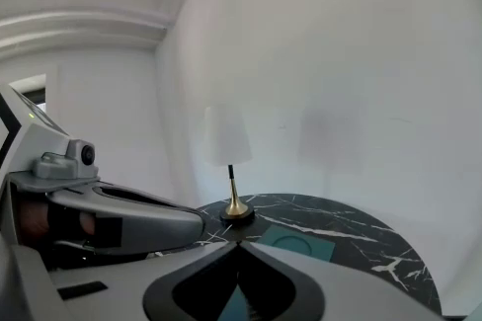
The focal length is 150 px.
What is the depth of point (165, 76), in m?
1.136
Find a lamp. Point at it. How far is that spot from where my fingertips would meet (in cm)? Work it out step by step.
Where the fingertips would meet: pixel (233, 240), depth ≈ 10.7 cm
Lamp: pixel (227, 148), depth ≈ 42.2 cm
Ahead = object depth - fingertip depth = 42.2 - 10.7 = 31.5 cm
Right of the fingertips ≈ -3.6 cm
Down from the fingertips ≈ -11.5 cm
Total distance = sqrt(ahead^2 + right^2 + down^2) = sqrt(31.5^2 + (-3.6)^2 + (-11.5)^2) = 33.7 cm
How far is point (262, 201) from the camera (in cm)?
62.3
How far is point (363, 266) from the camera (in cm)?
24.3
